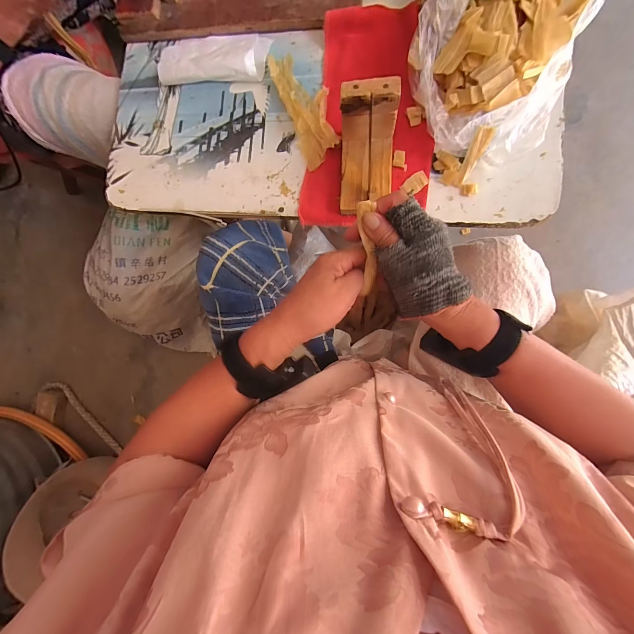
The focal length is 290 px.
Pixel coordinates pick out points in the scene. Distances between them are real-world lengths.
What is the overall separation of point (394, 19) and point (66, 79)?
514 millimetres

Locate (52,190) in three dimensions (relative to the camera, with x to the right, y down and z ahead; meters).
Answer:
(-0.914, -0.436, 0.996)

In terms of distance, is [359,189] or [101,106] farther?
[101,106]

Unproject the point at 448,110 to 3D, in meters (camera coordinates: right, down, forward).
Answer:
(0.148, -0.231, 0.323)

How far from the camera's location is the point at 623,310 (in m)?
0.41

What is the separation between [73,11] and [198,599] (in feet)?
2.99

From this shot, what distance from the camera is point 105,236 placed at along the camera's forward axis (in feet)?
2.39

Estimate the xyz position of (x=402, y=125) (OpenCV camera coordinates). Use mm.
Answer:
(105, -237, 357)

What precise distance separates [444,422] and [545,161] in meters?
0.33

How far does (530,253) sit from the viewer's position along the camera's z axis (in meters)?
0.37

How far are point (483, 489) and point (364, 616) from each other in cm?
10.2

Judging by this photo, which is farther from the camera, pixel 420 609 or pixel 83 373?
pixel 83 373

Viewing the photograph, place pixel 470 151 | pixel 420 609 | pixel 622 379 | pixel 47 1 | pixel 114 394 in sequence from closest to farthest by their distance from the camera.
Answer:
1. pixel 420 609
2. pixel 470 151
3. pixel 622 379
4. pixel 47 1
5. pixel 114 394

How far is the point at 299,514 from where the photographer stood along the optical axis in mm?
157

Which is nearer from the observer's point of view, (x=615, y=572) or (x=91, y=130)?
(x=615, y=572)

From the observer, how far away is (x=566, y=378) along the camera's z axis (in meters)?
0.25

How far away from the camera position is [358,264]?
0.28m

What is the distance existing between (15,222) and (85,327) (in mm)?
458

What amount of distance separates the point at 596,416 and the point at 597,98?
98.4 centimetres

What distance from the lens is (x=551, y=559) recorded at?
0.491 feet

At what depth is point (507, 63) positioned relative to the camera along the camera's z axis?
0.996 feet

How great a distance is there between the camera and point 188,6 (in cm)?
40.8

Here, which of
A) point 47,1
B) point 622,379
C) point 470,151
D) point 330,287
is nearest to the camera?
point 330,287
